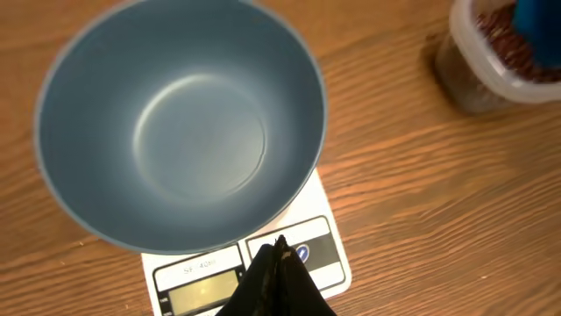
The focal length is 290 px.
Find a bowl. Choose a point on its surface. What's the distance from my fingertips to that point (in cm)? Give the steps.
Where the fingertips would meet: pixel (278, 259), depth ≈ 9.5 cm
Bowl: pixel (88, 175), depth ≈ 17.5 cm
Forward = object depth - fingertip depth = 17.5 - 9.5 = 8.0 cm
Right of the fingertips ≈ -11.9 cm
Down from the fingertips ≈ -2.3 cm
Straight-line distance = sqrt(forward^2 + right^2 + down^2) = sqrt(8.0^2 + (-11.9)^2 + (-2.3)^2) = 14.5 cm
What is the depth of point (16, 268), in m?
0.230
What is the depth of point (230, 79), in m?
0.230
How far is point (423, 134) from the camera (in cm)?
28.1
